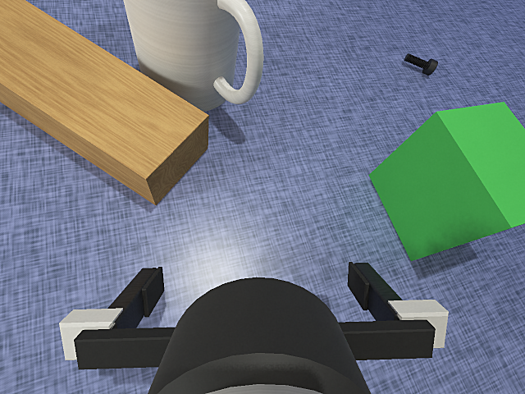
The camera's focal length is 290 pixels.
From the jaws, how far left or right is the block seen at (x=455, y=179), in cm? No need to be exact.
12 right
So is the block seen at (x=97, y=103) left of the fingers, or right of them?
left
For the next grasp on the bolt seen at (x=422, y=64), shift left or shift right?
right
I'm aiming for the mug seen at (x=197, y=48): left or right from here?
left
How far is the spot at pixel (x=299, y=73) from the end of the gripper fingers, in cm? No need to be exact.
21
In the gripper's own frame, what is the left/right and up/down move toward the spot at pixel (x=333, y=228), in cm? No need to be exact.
6 right; 0 up
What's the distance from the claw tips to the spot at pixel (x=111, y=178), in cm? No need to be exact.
12
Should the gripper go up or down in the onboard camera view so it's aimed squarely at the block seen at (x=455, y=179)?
up
